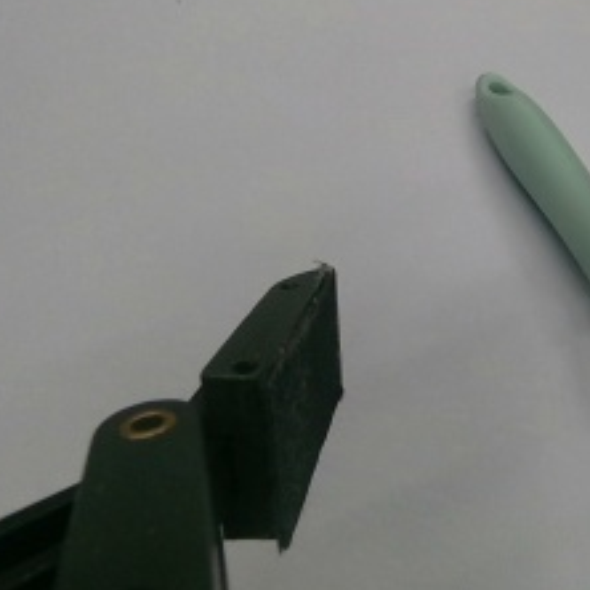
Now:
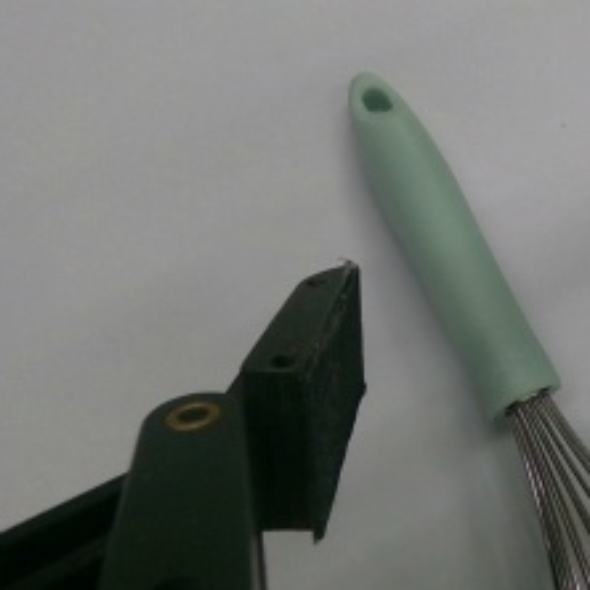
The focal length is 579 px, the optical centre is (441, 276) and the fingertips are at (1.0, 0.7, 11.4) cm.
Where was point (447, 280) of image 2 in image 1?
[563, 198]
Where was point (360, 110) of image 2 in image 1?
[487, 94]
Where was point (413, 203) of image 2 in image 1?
[533, 149]
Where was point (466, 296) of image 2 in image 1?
[578, 206]
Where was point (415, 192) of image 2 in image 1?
[535, 142]
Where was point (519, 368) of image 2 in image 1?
out of view
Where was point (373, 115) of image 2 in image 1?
[498, 97]
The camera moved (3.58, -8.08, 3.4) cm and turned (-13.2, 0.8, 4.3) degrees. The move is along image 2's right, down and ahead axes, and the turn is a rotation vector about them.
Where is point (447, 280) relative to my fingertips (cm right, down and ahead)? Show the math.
Match in image 1: (563, 198)
Lens distortion: small
Corrected for the turn = (563, 198) rotated by (13.2, -0.8, -4.3) degrees = (550, 46)
Parallax in y = 46 − 280 = -234 px
Pixels from centre = 46 − 276 = -230 px
Depth = (focal length × move down − pixels from centre × move ahead) ÷ parallax = (579 × (-8.08) − (-230) × 3.4) ÷ (-234) = (-4678.32 − (-782)) ÷ (-234) = -3896.32 ÷ (-234) = 16.7 cm
Right of the camera = (x − centre x) × depth ÷ focal length = (447 − 441) × 16.7 ÷ 579 = 0.2 cm
Down from the camera = (y − centre y) × depth ÷ focal length = (280 − 276) × 16.7 ÷ 579 = 0.1 cm
Offset = (right, down, depth) − fingertips = (0.2, 0.1, 16.7) − (1.0, 0.7, 11.4) = (-0.8, -0.6, 5.3) cm
Between the fingers? no
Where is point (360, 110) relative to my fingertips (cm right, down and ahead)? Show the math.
Match in image 1: (487, 94)
Lens distortion: small
Corrected for the turn = (487, 94) rotated by (13.2, -0.8, -4.3) degrees = (463, -70)
Parallax in y = -70 − 110 = -180 px
Pixels from centre = -70 − 276 = -346 px
Depth = (focal length × move down − pixels from centre × move ahead) ÷ parallax = (579 × (-8.08) − (-346) × 3.4) ÷ (-180) = (-4678.32 − (-1176.4)) ÷ (-180) = -3501.92 ÷ (-180) = 19.5 cm
Right of the camera = (x − centre x) × depth ÷ focal length = (360 − 441) × 19.5 ÷ 579 = -2.7 cm
Down from the camera = (y − centre y) × depth ÷ focal length = (110 − 276) × 19.5 ÷ 579 = -5.6 cm
Offset = (right, down, depth) − fingertips = (-2.7, -5.6, 19.5) − (1.0, 0.7, 11.4) = (-3.7, -6.3, 8.1) cm
Between the fingers? no
